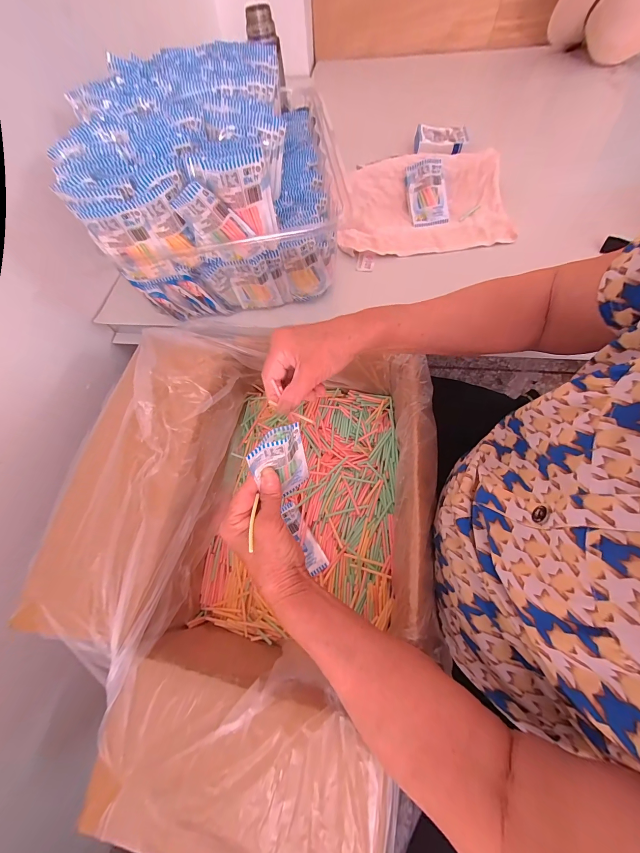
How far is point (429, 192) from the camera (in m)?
0.545
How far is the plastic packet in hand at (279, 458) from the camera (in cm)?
32.9
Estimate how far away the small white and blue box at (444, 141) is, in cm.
67.3
